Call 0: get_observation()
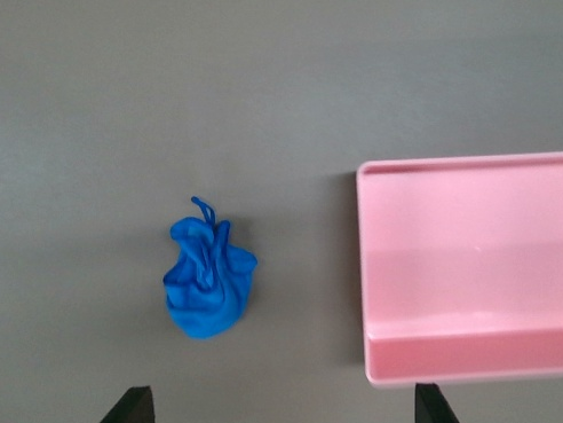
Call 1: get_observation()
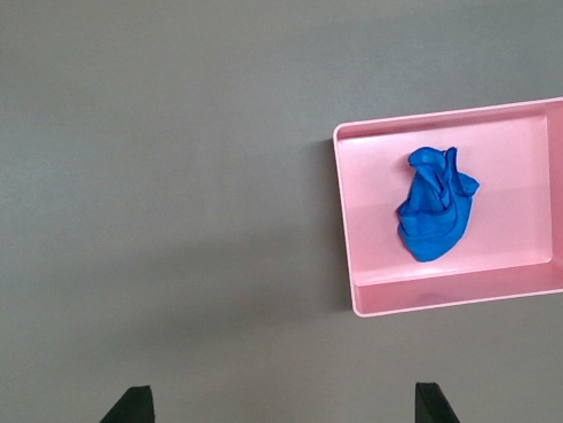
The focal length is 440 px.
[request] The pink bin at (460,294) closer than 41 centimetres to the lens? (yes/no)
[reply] No.
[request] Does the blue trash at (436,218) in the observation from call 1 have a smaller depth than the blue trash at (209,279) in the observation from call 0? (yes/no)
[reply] No.
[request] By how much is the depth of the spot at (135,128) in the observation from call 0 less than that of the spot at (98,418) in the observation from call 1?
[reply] 14.8 centimetres.
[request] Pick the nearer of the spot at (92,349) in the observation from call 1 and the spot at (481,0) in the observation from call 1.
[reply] The spot at (481,0) in the observation from call 1.
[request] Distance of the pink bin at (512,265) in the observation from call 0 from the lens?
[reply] 53.8 centimetres.
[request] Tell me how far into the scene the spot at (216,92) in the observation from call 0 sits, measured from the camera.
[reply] 54.0 centimetres.
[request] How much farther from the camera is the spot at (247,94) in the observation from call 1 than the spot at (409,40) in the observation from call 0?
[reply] 10.6 centimetres.
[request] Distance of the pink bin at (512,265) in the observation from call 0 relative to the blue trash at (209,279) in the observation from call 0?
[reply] 37.6 centimetres.
